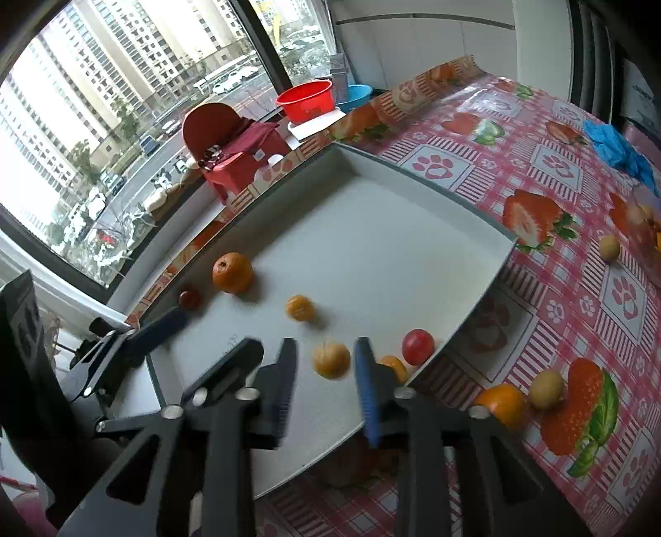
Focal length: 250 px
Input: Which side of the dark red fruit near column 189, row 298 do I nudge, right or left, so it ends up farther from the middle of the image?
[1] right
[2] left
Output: 1
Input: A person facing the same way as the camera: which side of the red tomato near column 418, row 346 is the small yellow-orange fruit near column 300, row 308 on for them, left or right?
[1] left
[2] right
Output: 1
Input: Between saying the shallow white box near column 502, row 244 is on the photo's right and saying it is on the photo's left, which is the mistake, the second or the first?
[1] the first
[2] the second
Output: 2
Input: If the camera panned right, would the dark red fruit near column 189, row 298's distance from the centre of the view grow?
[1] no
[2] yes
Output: 2
